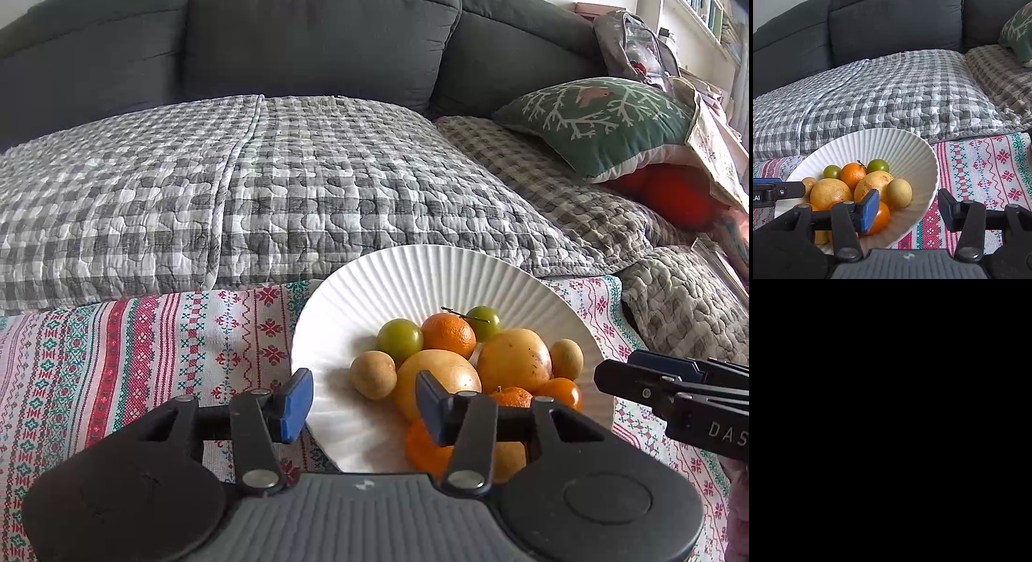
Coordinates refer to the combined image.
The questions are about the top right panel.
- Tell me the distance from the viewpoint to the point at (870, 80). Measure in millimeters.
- Its depth is about 515 millimeters.
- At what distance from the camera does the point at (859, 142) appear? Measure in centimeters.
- About 31.1 centimeters from the camera.
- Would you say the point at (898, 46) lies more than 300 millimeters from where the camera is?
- Yes
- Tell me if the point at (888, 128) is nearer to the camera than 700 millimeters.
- Yes
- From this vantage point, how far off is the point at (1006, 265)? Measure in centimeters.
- It's roughly 4.3 centimeters from the lens.
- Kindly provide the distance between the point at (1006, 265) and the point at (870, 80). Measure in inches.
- That's roughly 20.4 inches.
